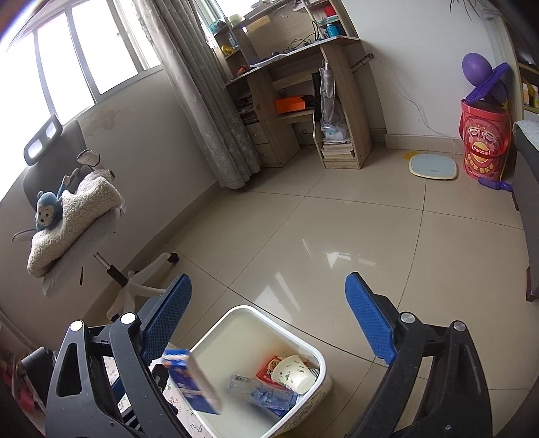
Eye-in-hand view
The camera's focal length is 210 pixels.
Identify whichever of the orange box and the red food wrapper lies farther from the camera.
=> orange box
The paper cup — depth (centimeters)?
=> 35.0
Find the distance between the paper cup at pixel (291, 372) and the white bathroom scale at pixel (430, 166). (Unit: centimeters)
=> 106.2
